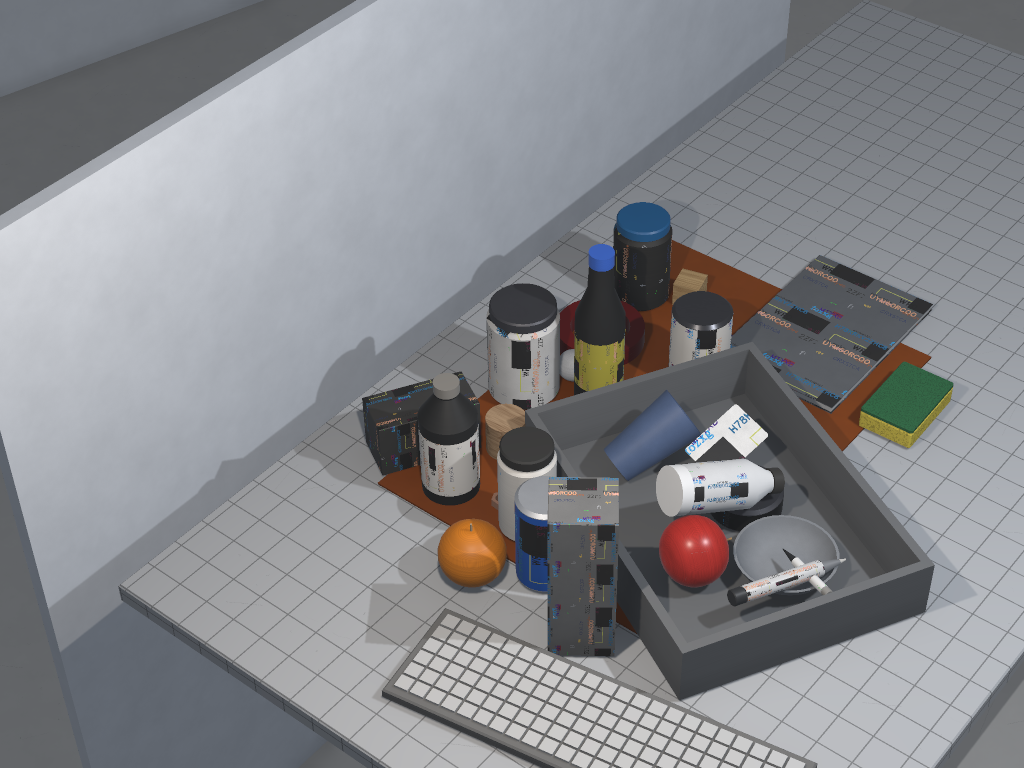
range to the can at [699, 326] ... 2.23 metres
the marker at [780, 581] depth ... 2.00 metres
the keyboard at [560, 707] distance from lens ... 1.92 metres
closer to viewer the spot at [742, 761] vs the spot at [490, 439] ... the spot at [742, 761]
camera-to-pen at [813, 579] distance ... 2.01 metres
